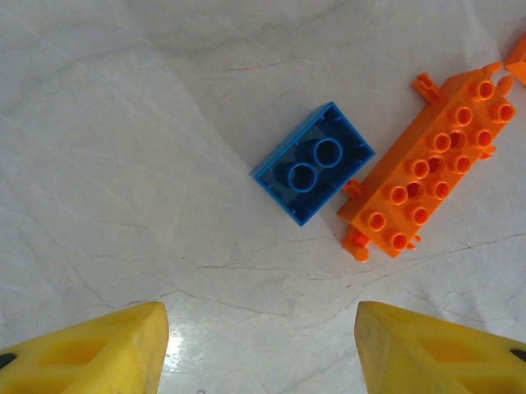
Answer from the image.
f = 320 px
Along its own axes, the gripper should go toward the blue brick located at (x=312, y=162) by 2.4 cm to the right and 2.2 cm up.
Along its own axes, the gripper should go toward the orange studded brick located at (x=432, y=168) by 8.7 cm to the right and 1.5 cm up.
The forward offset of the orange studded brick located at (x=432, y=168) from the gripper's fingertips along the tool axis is 8.2 cm.
